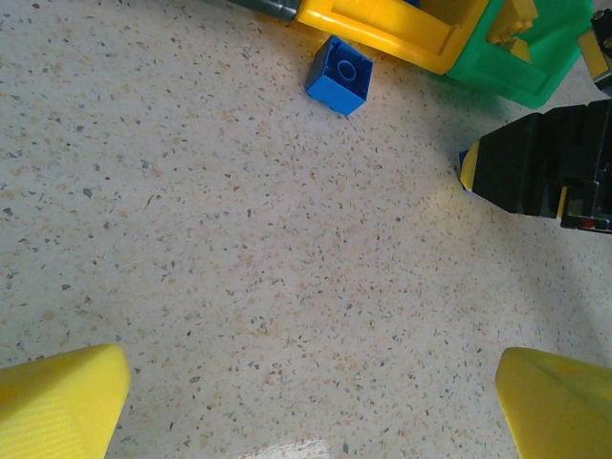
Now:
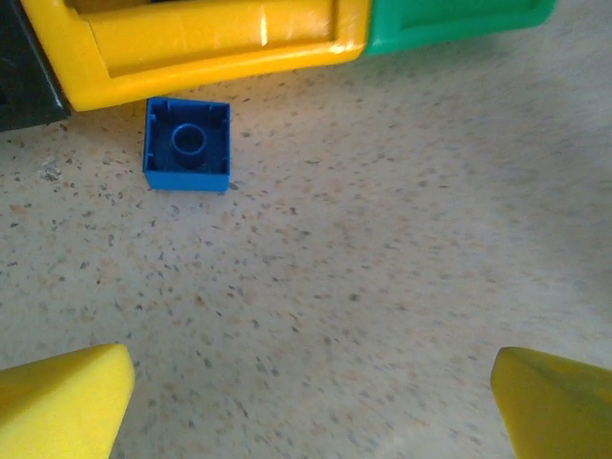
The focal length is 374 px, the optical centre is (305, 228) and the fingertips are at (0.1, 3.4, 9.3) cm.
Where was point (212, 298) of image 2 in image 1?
[320, 177]
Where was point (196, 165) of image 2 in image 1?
[348, 87]
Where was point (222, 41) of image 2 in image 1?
[387, 23]
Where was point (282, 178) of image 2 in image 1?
[374, 127]
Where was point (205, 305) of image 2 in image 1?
[315, 179]
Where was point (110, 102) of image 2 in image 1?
[317, 25]
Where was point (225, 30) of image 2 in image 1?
[393, 16]
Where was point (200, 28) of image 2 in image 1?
[383, 9]
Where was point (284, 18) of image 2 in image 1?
[423, 28]
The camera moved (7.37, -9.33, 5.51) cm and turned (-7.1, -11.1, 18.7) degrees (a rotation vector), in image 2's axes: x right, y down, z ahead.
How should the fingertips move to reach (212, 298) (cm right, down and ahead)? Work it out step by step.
In image 1: (320, 177)
Lens distortion: small
Without the rotation = (320, 177) rotated by (7.1, 11.1, -18.7) degrees = (368, 113)
Parallax in y = 113 - 298 = -185 px
Pixels from centre = 113 - 228 = -115 px
Depth = (focal length · move down - pixels from centre · move ahead) / parallax = (374 · (-9.33) - (-115) · 5.51) / (-185) = (-3489.42 - (-633.65)) / (-185) = -2855.77 / (-185) = 15.4 cm
Right of the camera = (x - centre x) · depth / focal length = (212 - 305) · 15.4 / 374 = -3.8 cm
Down from the camera = (y - centre y) · depth / focal length = (298 - 228) · 15.4 / 374 = 2.9 cm
From the fingertips = (right, down, depth) - fingertips = (-3.8, 2.9, 15.4) - (0.1, 3.4, 9.3) = (-3.9, -0.5, 6.1) cm
Between the fingers? no
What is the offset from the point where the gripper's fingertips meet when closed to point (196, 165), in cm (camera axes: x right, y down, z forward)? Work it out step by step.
In image 1: (348, 87)
Lens distortion: small
Without the rotation = (348, 87) rotated by (7.1, 11.1, -18.7) degrees = (367, 7)
Parallax in x = 367 - 196 = 171 px
Pixels from centre = 367 - 305 = 62 px
Depth = (focal length · move right - pixels from centre · move ahead) / parallax = (374 · 7.37 - 62 · 5.51) / 171 = (2756.38 - 341.62) / 171 = 2414.76 / 171 = 14.1 cm
Right of the camera = (x - centre x) · depth / focal length = (196 - 305) · 14.1 / 374 = -4.1 cm
Down from the camera = (y - centre y) · depth / focal length = (165 - 228) · 14.1 / 374 = -2.4 cm
From the fingertips = (right, down, depth) - fingertips = (-4.1, -2.4, 14.1) - (0.1, 3.4, 9.3) = (-4.2, -5.8, 4.8) cm
Between the fingers? no
